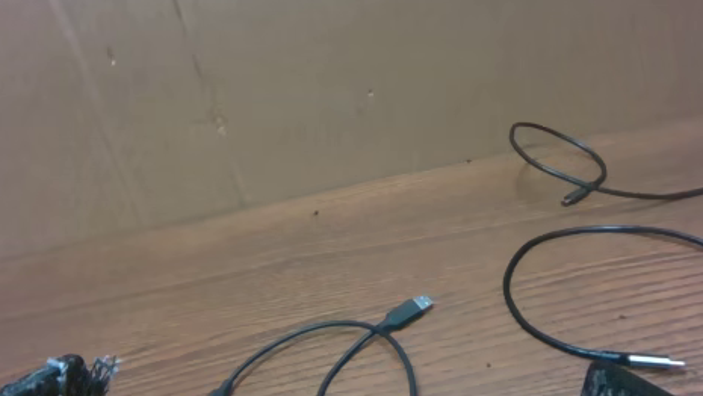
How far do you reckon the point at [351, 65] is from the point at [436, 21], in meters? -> Roughly 0.107 meters.
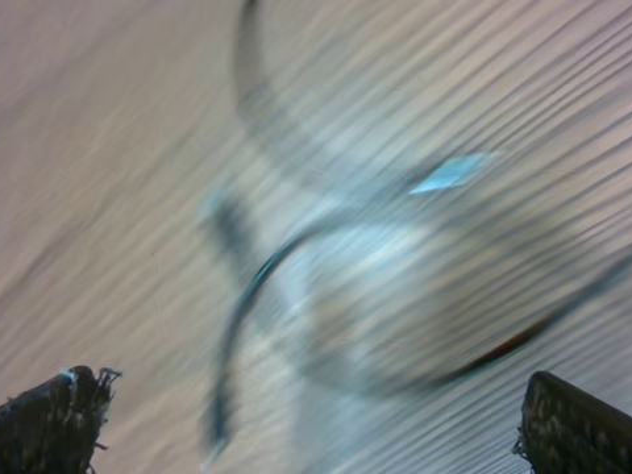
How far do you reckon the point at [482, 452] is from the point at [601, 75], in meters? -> Roughly 0.190 meters.
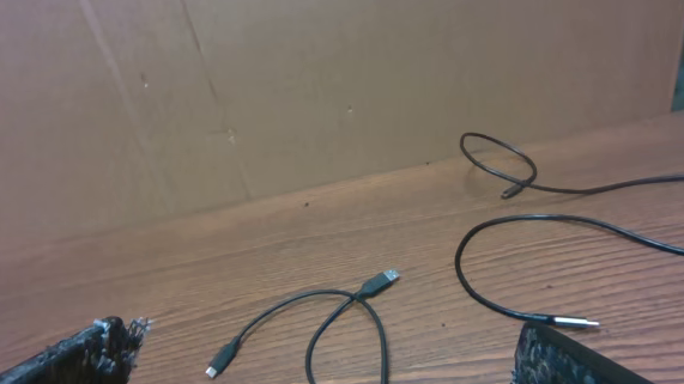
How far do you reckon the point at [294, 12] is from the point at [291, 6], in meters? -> Roughly 0.008 meters.
